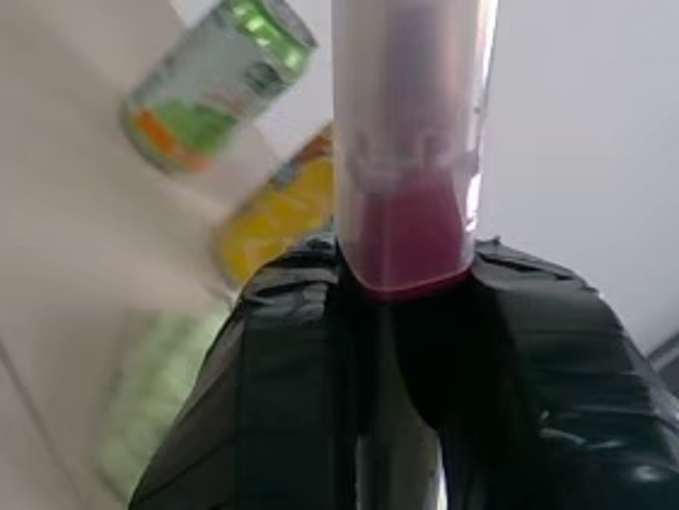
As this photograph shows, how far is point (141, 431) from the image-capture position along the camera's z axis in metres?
0.322

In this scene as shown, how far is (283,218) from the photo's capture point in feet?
1.556

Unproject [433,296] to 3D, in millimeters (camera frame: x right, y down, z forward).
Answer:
(8, 3, 81)

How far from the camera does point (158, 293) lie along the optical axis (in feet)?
1.406

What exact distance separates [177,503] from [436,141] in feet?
0.110

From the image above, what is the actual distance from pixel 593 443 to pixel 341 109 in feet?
0.105

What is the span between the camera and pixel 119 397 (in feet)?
1.120

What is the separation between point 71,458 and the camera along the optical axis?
0.316 meters

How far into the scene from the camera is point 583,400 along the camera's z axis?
0.065 m

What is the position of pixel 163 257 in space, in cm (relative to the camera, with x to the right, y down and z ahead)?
(-8.4, 0.1, 45.7)

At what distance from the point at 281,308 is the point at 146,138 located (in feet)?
1.453

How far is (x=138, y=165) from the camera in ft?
1.641

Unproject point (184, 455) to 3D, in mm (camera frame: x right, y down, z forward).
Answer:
(-11, 14, 66)

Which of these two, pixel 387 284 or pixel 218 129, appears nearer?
pixel 387 284

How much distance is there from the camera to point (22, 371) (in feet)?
1.059

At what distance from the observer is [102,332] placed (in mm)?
372

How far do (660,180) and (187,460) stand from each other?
735 mm

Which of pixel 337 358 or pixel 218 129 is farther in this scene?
pixel 218 129

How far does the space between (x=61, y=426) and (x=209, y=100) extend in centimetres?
22.5
